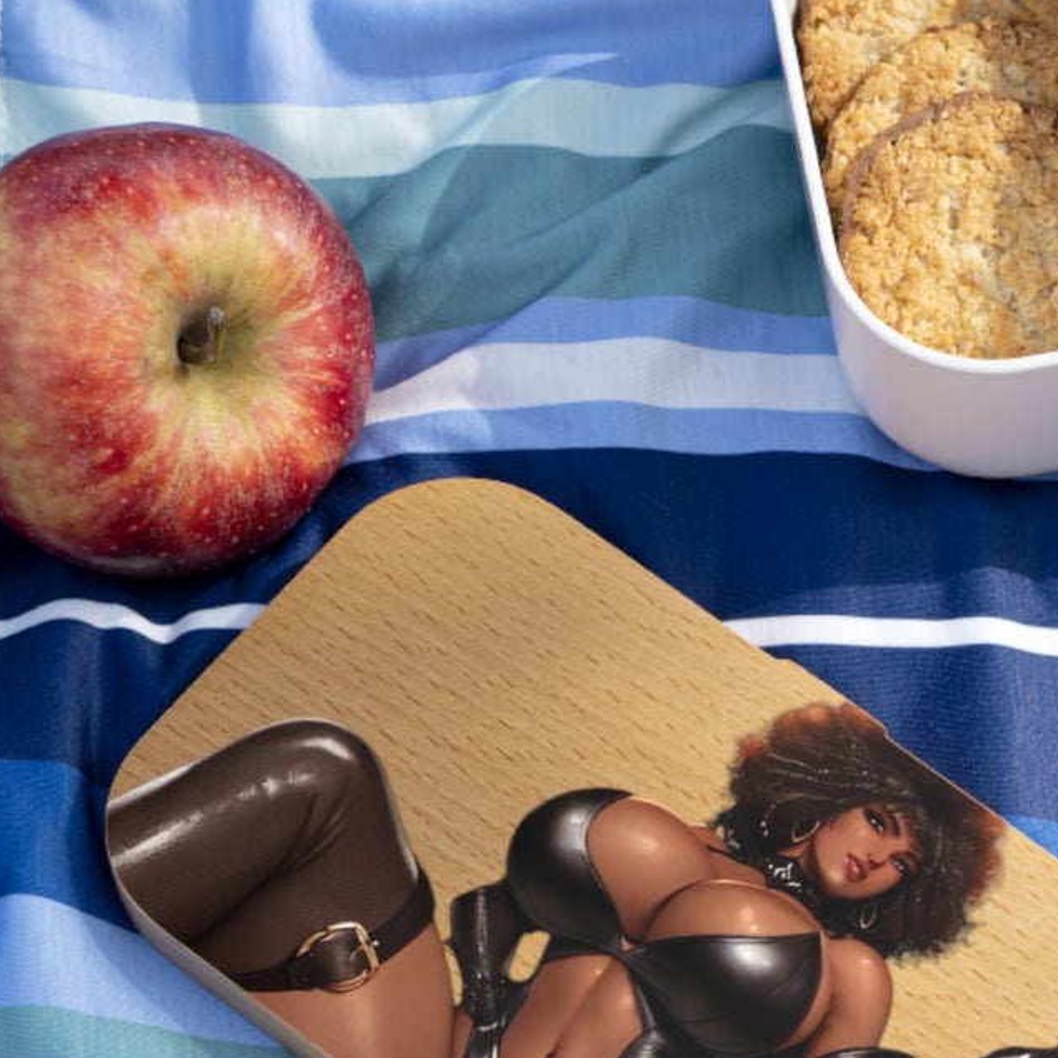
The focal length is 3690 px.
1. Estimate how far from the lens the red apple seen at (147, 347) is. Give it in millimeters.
~611 millimeters
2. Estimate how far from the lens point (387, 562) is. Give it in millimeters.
~637 millimeters
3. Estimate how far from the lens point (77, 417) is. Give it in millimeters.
~608 millimeters
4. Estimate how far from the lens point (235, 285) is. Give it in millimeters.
~620 millimeters
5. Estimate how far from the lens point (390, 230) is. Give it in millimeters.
~662 millimeters
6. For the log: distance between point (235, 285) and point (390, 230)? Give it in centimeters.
~4.9 centimeters
